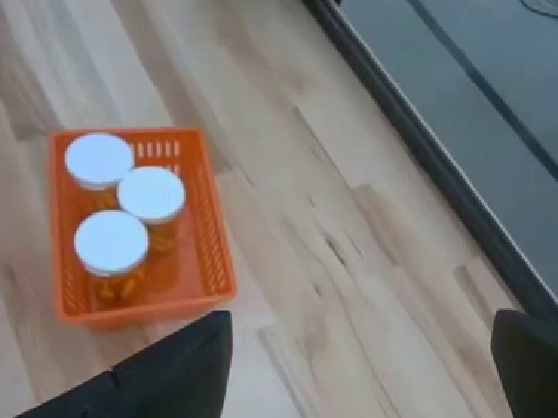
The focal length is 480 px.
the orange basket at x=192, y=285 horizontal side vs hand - left
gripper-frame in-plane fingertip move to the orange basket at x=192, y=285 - left by 11.1 cm / down by 10.8 cm
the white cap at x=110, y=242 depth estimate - 31.1 cm
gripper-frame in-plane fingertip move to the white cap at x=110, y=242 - left by 14.5 cm / down by 5.2 cm
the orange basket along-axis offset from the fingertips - 25.1 cm
